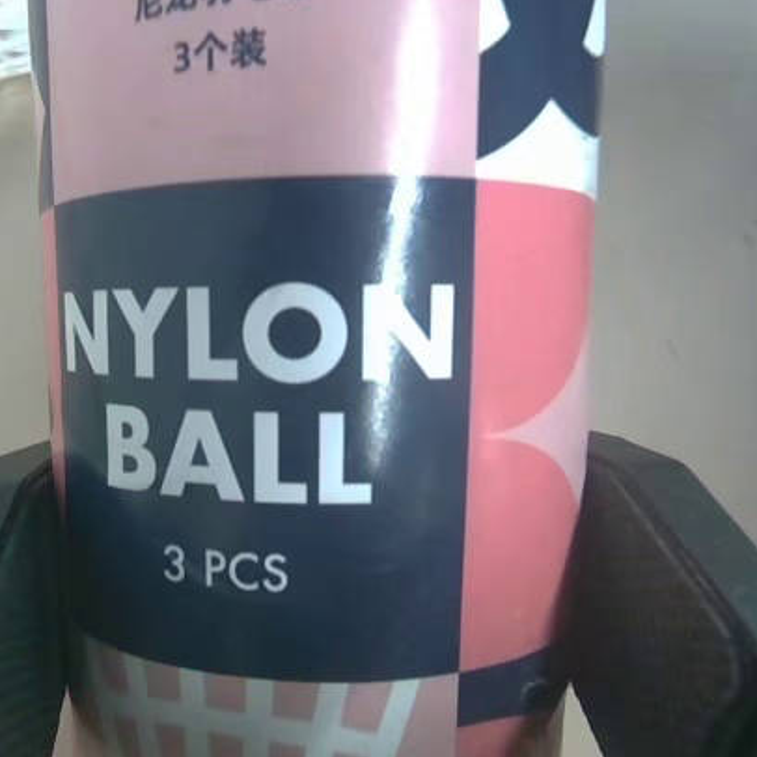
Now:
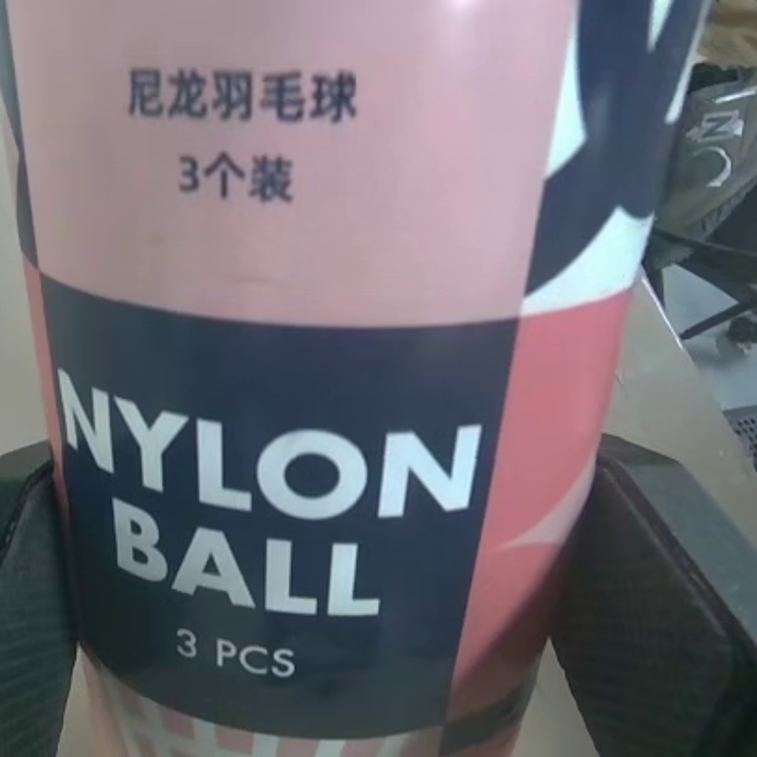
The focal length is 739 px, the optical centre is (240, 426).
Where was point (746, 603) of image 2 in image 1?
on the gripper
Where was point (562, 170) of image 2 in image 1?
moved
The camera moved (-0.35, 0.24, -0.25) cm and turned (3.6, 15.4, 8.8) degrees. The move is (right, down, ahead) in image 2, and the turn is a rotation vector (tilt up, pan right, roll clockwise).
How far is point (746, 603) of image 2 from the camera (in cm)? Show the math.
Match in image 1: it moves with the camera, so can't triangulate
Depth: about 5.9 cm
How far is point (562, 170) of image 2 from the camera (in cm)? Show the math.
Match in image 1: it moved, so can't triangulate
Depth: about 5.3 cm
